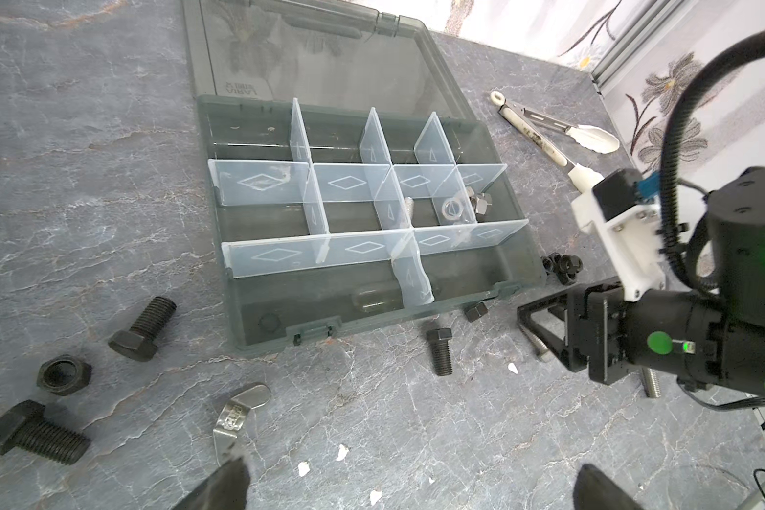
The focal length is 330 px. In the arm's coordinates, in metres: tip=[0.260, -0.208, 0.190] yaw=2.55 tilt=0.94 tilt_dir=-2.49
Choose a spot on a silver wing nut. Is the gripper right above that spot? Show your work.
Silver wing nut: pixel (239, 416)
Going straight down, the gripper lands at: (309, 456)
Gap right in the image ≈ -0.052 m
Gap up in the image ≈ 0.024 m
Image right, in the arm's axes = (cos(yaw), sin(yaw)) = (cos(2.55), sin(2.55)) = (-0.830, 0.558)
Image up, in the arm's axes = (-sin(yaw), cos(yaw)) = (-0.558, -0.830)
Move = gap right × image right + gap up × image up = -0.052 × (-0.830, 0.558) + 0.024 × (-0.558, -0.830) = (0.030, -0.049) m
Target = tip + move = (0.260, -0.208) + (0.030, -0.049) = (0.290, -0.257) m
Length of the move = √(0.030² + (-0.049)²) = 0.057 m
Lined up (within 0.02 m)? 0.057 ≥ 0.02, so no
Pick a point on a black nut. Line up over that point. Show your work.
Black nut: pixel (64, 375)
Going straight down, the gripper lands at: (309, 456)
Gap right in the image ≈ -0.156 m
Gap up in the image ≈ 0.047 m
Image right, in the arm's axes = (cos(yaw), sin(yaw)) = (cos(2.55), sin(2.55)) = (-0.830, 0.558)
Image up, in the arm's axes = (-sin(yaw), cos(yaw)) = (-0.558, -0.830)
Move = gap right × image right + gap up × image up = -0.156 × (-0.830, 0.558) + 0.047 × (-0.558, -0.830) = (0.103, -0.126) m
Target = tip + move = (0.260, -0.208) + (0.103, -0.126) = (0.363, -0.334) m
Length of the move = √(0.103² + (-0.126)²) = 0.163 m
Lined up to begin with (within 0.02 m)? 0.163 ≥ 0.02, so no
